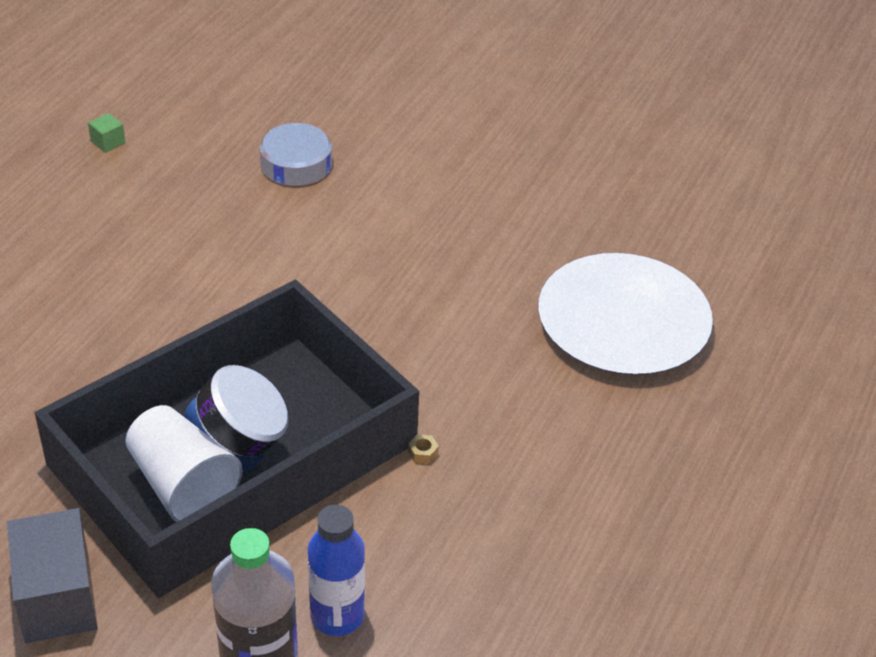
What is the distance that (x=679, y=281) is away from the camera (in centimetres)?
163.9

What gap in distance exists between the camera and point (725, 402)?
1.536 meters

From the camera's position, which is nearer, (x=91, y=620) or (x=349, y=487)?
(x=91, y=620)

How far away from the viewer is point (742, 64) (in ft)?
6.484

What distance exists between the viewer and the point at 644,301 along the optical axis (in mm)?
1634

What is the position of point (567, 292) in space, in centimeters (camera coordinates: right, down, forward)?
(14.1, -3.9, 162.9)

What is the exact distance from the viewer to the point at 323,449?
1377mm

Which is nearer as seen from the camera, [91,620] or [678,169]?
[91,620]

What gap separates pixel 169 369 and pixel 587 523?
433 millimetres

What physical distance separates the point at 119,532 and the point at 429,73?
83.2 centimetres

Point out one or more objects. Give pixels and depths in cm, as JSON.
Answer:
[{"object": "plate", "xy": [625, 313], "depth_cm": 161.9}, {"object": "can", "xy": [241, 411], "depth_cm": 137.0}]

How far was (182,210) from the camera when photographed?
5.645ft

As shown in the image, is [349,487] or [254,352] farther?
[254,352]

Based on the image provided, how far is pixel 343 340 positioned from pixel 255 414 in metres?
0.148

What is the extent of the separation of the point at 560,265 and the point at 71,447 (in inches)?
23.44

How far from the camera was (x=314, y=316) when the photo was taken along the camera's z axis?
1.518 meters

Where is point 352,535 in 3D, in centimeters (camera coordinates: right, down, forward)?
(-7.2, 17.3, 124.9)

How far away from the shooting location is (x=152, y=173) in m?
1.768
